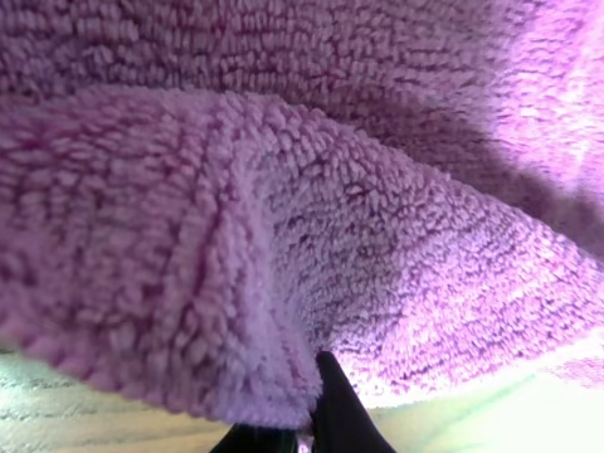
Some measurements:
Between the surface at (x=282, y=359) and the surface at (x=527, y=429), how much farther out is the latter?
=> That's about 193 mm.
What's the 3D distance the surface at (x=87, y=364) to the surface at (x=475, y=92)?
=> Around 95 mm.
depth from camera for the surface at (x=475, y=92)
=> 94 mm, roughly.
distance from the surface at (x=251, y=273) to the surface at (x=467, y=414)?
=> Roughly 190 mm.
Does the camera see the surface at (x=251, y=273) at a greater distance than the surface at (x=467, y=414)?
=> No
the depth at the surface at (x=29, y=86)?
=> That's 57 mm.
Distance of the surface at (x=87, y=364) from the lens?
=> It's about 61 mm away.
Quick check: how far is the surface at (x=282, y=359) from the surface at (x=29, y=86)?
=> Best guess: 59 mm.
